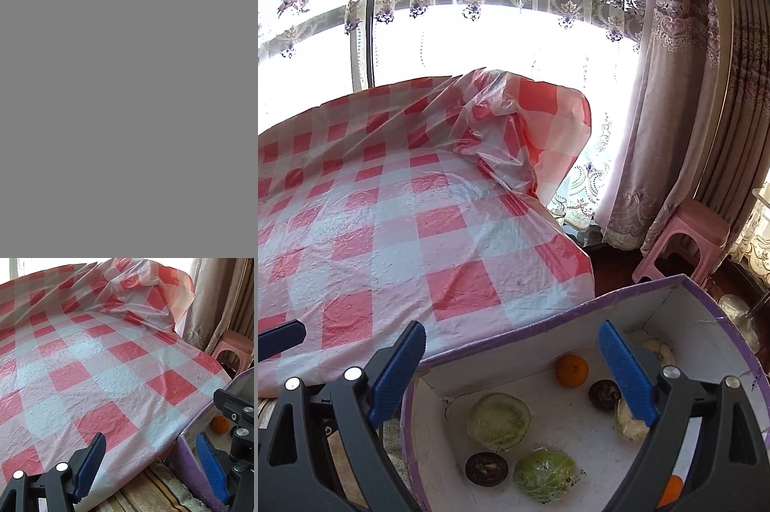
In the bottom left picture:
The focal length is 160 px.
Who's closer to the camera, point (200, 498) or the checked cloth at pixel (97, 383)? Point (200, 498) sits closer.
Is point (199, 306) or point (162, 460) the nearer one? Point (162, 460) is closer to the camera.
Need depth of point (138, 454) from the camera. Measure in centimetres. Roughly is fine. About 15 cm.
What depth would a depth sensor at the camera report for point (78, 438) in centimetres? Roughly is fine. Roughly 17 cm.
How much is the distance from the checked cloth at pixel (97, 383) to point (200, 498) in centimetres? Roughly is fine. It's about 20 cm.
Depth reading at point (236, 344) in centimetres? Roughly is fine. Its depth is about 91 cm.
